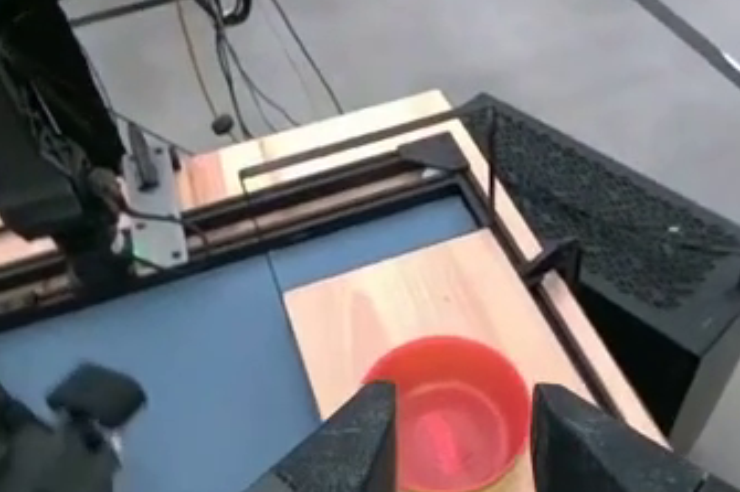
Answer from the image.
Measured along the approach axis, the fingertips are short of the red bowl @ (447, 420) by 34.7 cm.
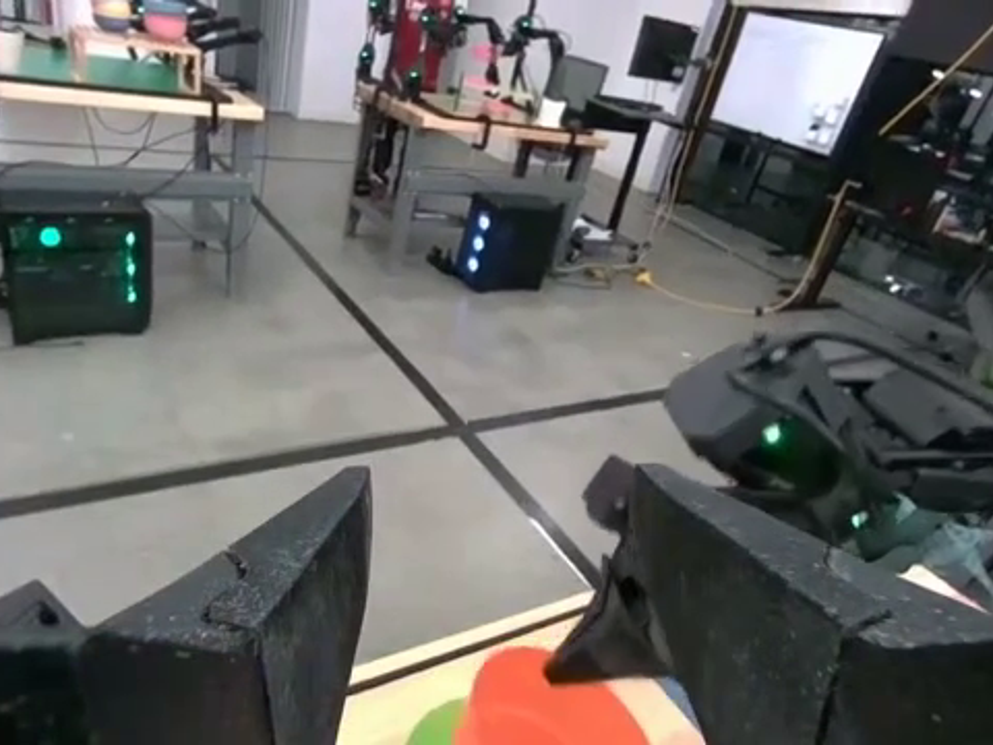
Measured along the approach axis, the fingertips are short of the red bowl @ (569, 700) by 21.6 cm.
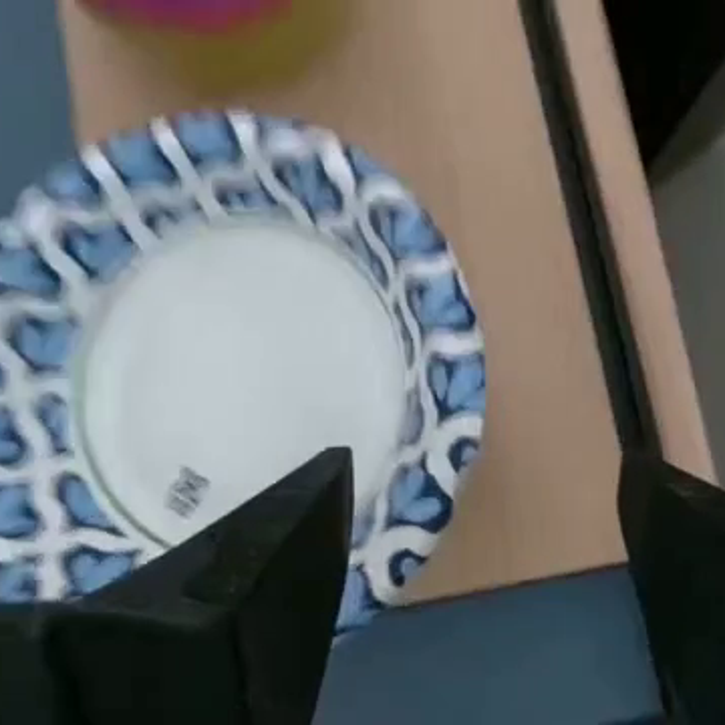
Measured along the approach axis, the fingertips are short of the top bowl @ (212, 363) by 13.2 cm.
